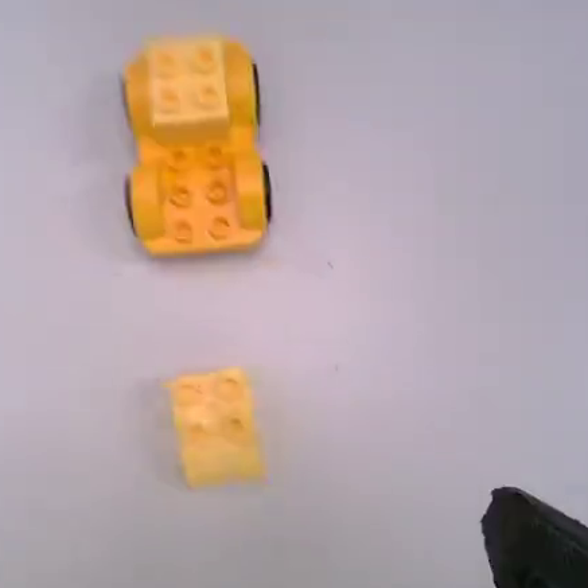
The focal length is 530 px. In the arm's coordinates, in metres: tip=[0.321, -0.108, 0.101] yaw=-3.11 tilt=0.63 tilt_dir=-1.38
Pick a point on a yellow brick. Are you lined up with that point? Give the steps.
Yellow brick: pixel (217, 428)
Where the gripper would land, going straight down: (267, 461)
Offset right in the picture ≈ -0.020 m
Offset up in the picture ≈ 0.014 m
Picture right, in the arm's axes = (cos(yaw), sin(yaw)) = (cos(-3.11), sin(-3.11)) = (-1.000, -0.032)
Picture up, in the arm's axes = (-sin(yaw), cos(yaw)) = (0.032, -1.000)
Move = offset right · picture right + offset up · picture up = -0.020 · (-1.000, -0.032) + 0.014 · (0.032, -1.000) = (0.020, -0.013) m
Goal = tip + move = (0.321, -0.108) + (0.020, -0.013) = (0.341, -0.121) m
Distance to move = √(0.020² + (-0.013)²) = 0.024 m
Lined up (within 0.02 m)? 0.024 ≥ 0.02, so no
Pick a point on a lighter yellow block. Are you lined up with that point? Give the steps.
Lighter yellow block: pixel (189, 84)
Where the gripper would land, going straight down: (267, 461)
Offset right in the picture ≈ -0.028 m
Offset up in the picture ≈ 0.153 m
Picture right, in the arm's axes = (cos(yaw), sin(yaw)) = (cos(-3.11), sin(-3.11)) = (-1.000, -0.032)
Picture up, in the arm's axes = (-sin(yaw), cos(yaw)) = (0.032, -1.000)
Move = offset right · picture right + offset up · picture up = -0.028 · (-1.000, -0.032) + 0.153 · (0.032, -1.000) = (0.033, -0.152) m
Goal = tip + move = (0.321, -0.108) + (0.033, -0.152) = (0.354, -0.260) m
Distance to move = √(0.033² + (-0.152)²) = 0.156 m
Lined up (within 0.02 m)? 0.156 ≥ 0.02, so no
